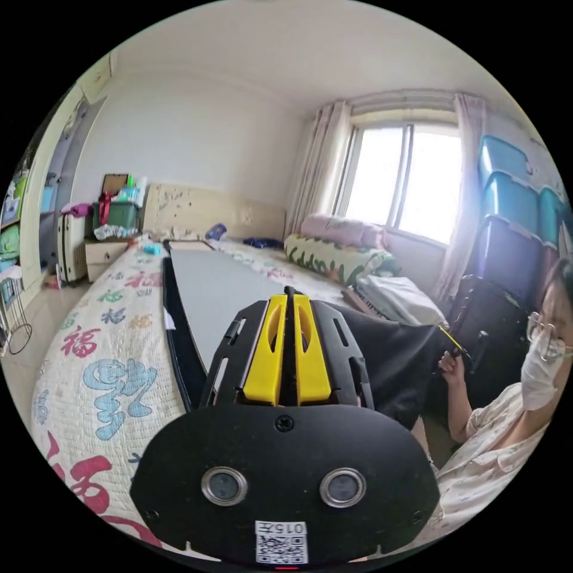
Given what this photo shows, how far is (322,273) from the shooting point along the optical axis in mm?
2616

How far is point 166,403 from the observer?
1.217ft

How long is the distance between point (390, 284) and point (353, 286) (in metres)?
0.376

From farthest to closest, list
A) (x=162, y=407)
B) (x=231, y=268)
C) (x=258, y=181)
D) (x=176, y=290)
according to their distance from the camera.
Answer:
(x=258, y=181), (x=231, y=268), (x=176, y=290), (x=162, y=407)

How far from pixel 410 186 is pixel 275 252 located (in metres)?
3.373

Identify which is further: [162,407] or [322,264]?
[322,264]

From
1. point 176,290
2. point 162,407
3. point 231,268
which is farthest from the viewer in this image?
point 231,268

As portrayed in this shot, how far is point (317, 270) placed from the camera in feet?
8.661

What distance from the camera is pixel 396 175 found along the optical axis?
273.2 centimetres

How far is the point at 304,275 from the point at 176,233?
279.4 centimetres

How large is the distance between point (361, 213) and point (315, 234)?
1703 millimetres

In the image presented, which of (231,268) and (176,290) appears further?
(231,268)

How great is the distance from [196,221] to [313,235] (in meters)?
2.792

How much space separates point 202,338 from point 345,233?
2455 millimetres

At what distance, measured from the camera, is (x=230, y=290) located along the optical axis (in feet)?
4.102

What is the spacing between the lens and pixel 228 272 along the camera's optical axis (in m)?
1.678

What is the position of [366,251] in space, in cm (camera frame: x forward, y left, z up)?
(215.1, -107.3, 57.4)

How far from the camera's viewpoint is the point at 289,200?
470.2 centimetres

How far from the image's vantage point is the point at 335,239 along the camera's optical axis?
259.2 centimetres

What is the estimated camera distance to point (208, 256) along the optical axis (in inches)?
84.62

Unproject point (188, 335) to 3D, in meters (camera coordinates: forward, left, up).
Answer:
(0.691, 0.473, -0.199)

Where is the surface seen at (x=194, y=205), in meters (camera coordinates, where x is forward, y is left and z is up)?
(3.320, 2.266, 2.080)

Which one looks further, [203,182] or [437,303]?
[203,182]
